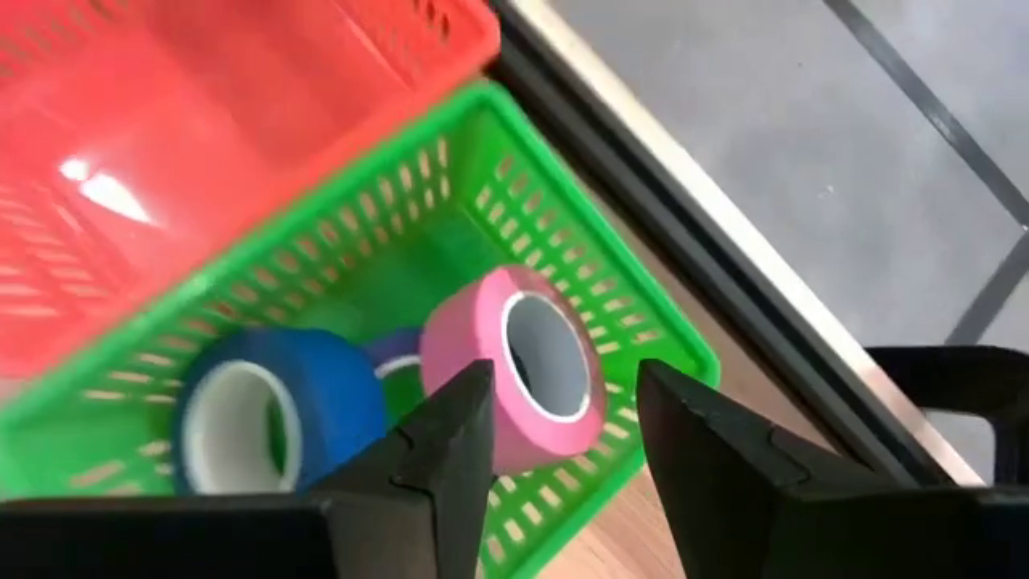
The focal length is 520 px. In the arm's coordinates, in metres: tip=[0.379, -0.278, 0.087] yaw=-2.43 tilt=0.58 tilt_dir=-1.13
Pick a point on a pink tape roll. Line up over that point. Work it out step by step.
Pink tape roll: pixel (523, 335)
Going straight down, the gripper lands at: (536, 383)
Error right in the image ≈ -0.002 m
Error up in the image ≈ 0.014 m
Image right, in the arm's axes = (cos(yaw), sin(yaw)) = (cos(-2.43), sin(-2.43)) = (-0.757, -0.653)
Image up, in the arm's axes = (-sin(yaw), cos(yaw)) = (0.653, -0.757)
Move = error right × image right + error up × image up = -0.002 × (-0.757, -0.653) + 0.014 × (0.653, -0.757) = (0.011, -0.009) m
Target = tip + move = (0.379, -0.278) + (0.011, -0.009) = (0.390, -0.287) m
Length of the move = √(0.011² + (-0.009)²) = 0.014 m
Already lined up (within 0.02 m)? 0.014 < 0.02, so yes
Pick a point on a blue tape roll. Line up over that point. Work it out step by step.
Blue tape roll: pixel (301, 369)
Going straight down, the gripper lands at: (536, 383)
Error right in the image ≈ -0.063 m
Error up in the image ≈ 0.003 m
Image right, in the arm's axes = (cos(yaw), sin(yaw)) = (cos(-2.43), sin(-2.43)) = (-0.757, -0.653)
Image up, in the arm's axes = (-sin(yaw), cos(yaw)) = (0.653, -0.757)
Move = error right × image right + error up × image up = -0.063 × (-0.757, -0.653) + 0.003 × (0.653, -0.757) = (0.050, 0.039) m
Target = tip + move = (0.379, -0.278) + (0.050, 0.039) = (0.429, -0.239) m
Length of the move = √(0.050² + 0.039²) = 0.063 m
Already lined up (within 0.02 m)? 0.063 ≥ 0.02, so no
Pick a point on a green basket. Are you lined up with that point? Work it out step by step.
Green basket: pixel (459, 201)
Going straight down, the gripper lands at: (536, 383)
Error right in the image ≈ -0.022 m
Error up in the image ≈ 0.066 m
Image right, in the arm's axes = (cos(yaw), sin(yaw)) = (cos(-2.43), sin(-2.43)) = (-0.757, -0.653)
Image up, in the arm's axes = (-sin(yaw), cos(yaw)) = (0.653, -0.757)
Move = error right × image right + error up × image up = -0.022 × (-0.757, -0.653) + 0.066 × (0.653, -0.757) = (0.060, -0.036) m
Target = tip + move = (0.379, -0.278) + (0.060, -0.036) = (0.439, -0.314) m
Length of the move = √(0.060² + (-0.036)²) = 0.070 m
Lined up (within 0.02 m)? 0.070 ≥ 0.02, so no
